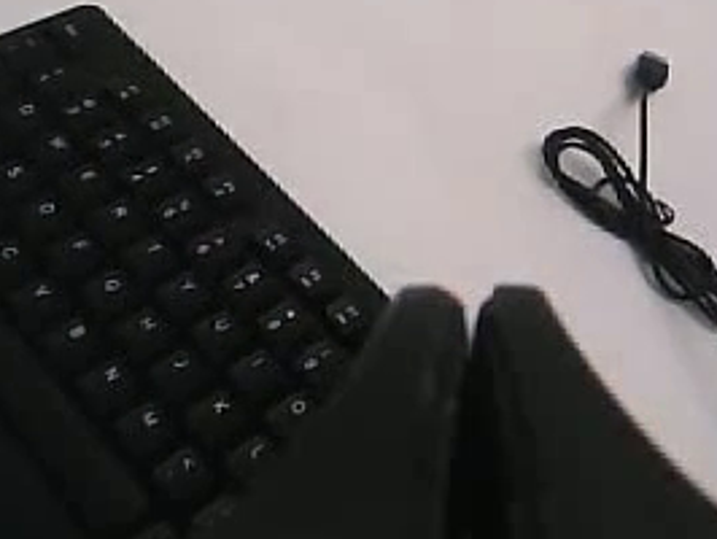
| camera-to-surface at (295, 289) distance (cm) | 45.6 |
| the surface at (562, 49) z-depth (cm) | 61.0 |
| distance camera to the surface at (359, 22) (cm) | 58.9 |
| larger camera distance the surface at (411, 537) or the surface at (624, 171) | surface at (624, 171) |
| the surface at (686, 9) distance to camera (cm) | 65.4 |
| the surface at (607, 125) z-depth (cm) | 58.2 |
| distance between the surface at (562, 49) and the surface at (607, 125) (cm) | 5.0 |
